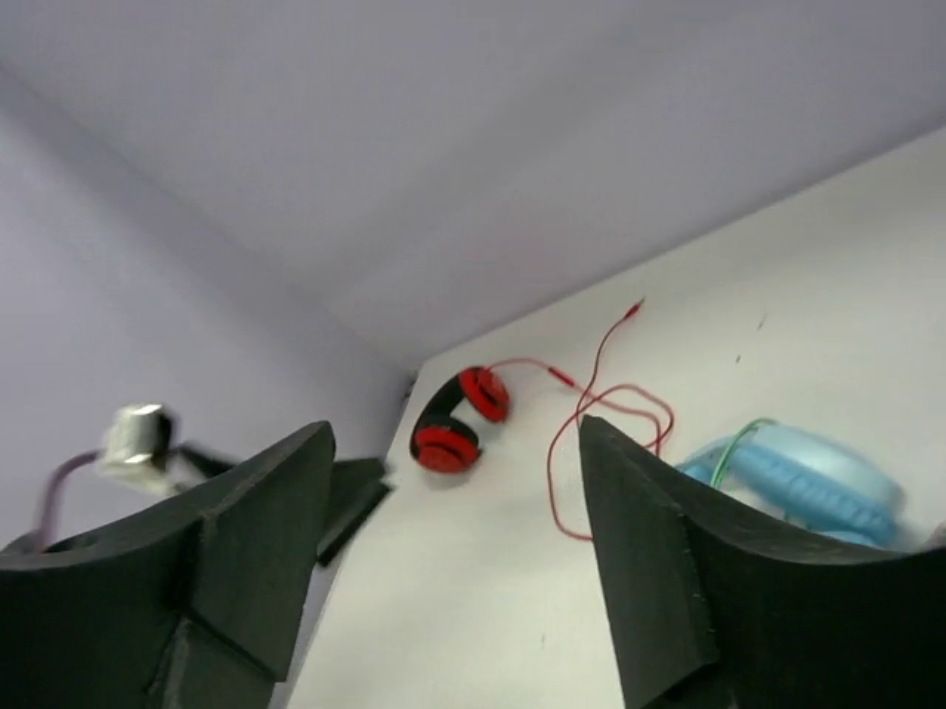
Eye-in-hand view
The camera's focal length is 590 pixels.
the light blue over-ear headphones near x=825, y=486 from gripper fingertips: 31.8 centimetres
